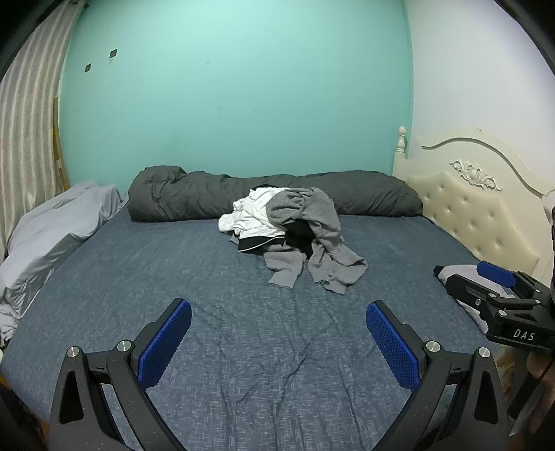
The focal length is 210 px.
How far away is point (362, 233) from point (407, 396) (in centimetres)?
81.3

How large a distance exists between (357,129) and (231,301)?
4.620ft

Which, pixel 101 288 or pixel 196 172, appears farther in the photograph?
pixel 196 172

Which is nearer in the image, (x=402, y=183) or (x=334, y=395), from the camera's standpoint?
(x=334, y=395)

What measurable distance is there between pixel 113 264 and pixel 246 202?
65.4cm

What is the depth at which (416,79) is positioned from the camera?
1.07 metres

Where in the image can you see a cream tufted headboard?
[479, 208]

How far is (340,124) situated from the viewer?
4.289 ft

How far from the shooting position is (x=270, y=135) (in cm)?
131.0

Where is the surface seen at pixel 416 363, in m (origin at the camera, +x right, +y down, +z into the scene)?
(0.051, 0.046, 0.056)

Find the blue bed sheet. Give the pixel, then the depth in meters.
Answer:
[173, 271], 0.704 meters

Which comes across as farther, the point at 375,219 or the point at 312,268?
the point at 375,219

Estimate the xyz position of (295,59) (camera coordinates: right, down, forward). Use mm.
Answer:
(113, -1206, 1066)

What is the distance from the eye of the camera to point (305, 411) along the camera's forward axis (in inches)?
12.33

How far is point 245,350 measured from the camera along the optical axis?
0.46 m

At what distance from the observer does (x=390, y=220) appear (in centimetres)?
115.7

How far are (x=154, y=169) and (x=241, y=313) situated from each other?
1.04 metres

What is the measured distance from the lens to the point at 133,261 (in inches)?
28.62

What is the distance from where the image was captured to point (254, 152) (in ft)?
4.43

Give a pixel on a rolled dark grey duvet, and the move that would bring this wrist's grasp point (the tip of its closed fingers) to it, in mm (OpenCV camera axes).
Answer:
(231, 188), offset (-255, -305, 994)
